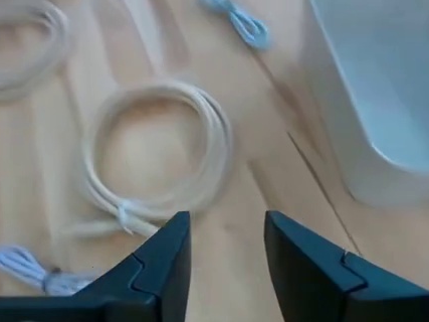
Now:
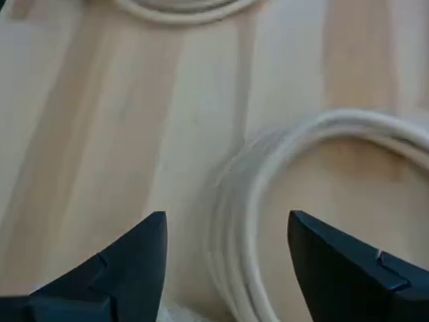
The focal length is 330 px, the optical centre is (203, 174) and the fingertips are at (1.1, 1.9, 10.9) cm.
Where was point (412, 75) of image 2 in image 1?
[157, 54]
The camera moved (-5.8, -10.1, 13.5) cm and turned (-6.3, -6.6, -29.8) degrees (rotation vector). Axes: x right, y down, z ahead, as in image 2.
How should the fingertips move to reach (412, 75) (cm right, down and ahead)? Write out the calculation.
In image 1: (157, 54)
Lens distortion: small
Corrected for the turn = (157, 54) rotated by (6.3, 6.6, 29.8) degrees = (271, 15)
Parallax in x = 271 - 412 = -141 px
Pixels from centre = 271 - 203 = 68 px
Depth = (focal length × move right - pixels from centre × move ahead) / parallax = (330 × (-5.8) - 68 × 13.5) / (-141) = (-1914 - 918) / (-141) = -2832 / (-141) = 20.1 cm
Right of the camera ≈ 12.9 cm
Down from the camera ≈ -6.1 cm
From the fingertips = (right, down, depth) - fingertips = (12.9, -6.1, 20.1) - (1.1, 1.9, 10.9) = (11.8, -8.0, 9.2) cm
If I closed now, would that point be between the fingertips? no
